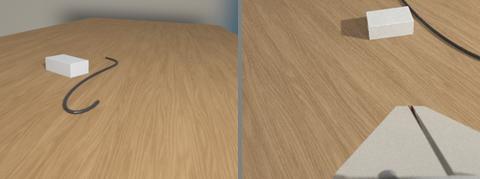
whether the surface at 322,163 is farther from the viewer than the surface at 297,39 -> no
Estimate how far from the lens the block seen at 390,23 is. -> 35.1 cm
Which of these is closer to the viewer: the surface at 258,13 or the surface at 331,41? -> the surface at 331,41
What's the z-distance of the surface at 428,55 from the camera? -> 33.1 cm
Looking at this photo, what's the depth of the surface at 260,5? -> 48.2 cm
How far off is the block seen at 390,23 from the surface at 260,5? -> 29.1 cm
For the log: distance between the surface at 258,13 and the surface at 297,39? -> 13.6 cm
